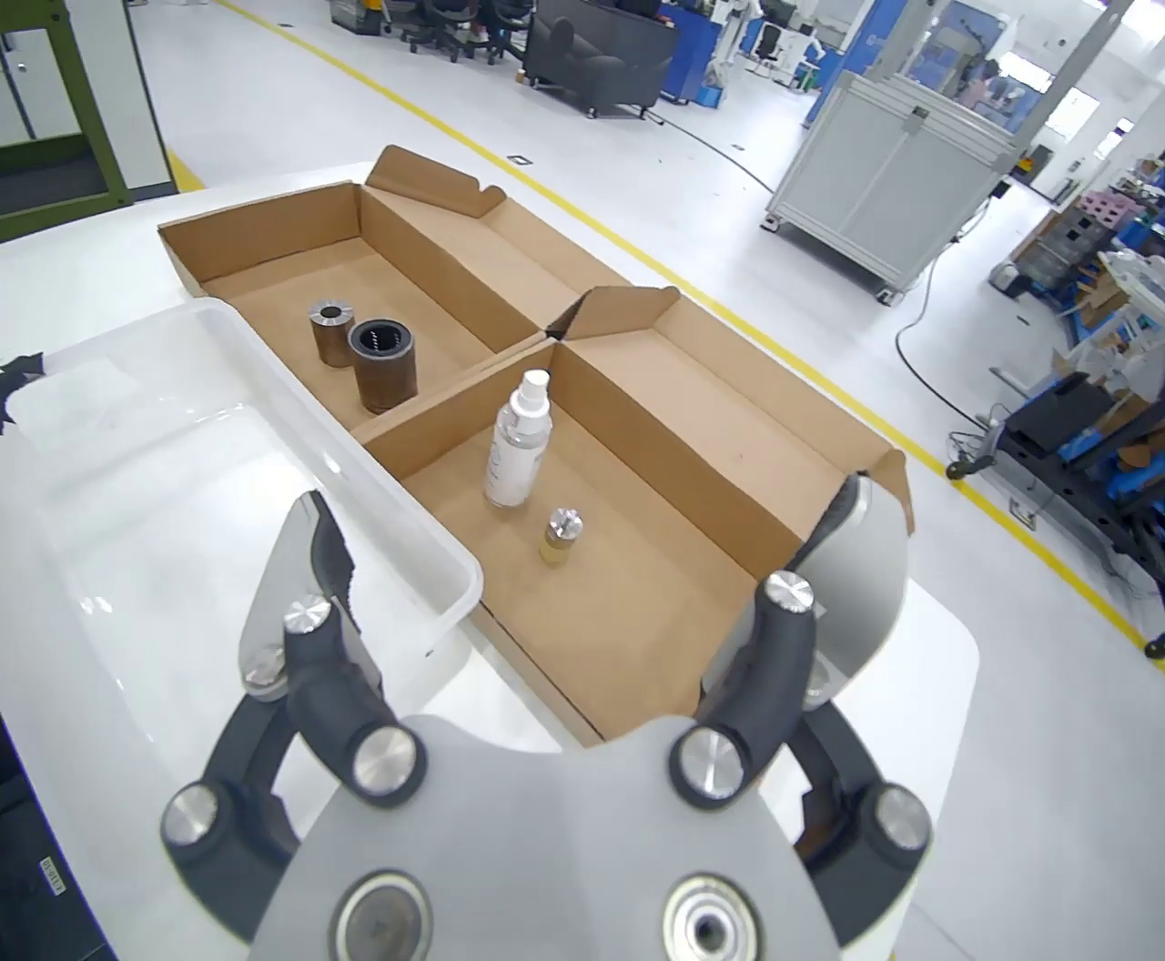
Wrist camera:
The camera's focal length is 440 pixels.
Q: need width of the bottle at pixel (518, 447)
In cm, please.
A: 3.9 cm
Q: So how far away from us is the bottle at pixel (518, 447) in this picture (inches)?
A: About 12.2 in.
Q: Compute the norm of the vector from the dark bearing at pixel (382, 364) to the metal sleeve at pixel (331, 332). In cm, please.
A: Just about 8.0 cm.
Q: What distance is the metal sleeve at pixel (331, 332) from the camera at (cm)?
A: Estimated at 38.0 cm.
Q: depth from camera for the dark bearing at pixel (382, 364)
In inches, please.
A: About 13.6 in.
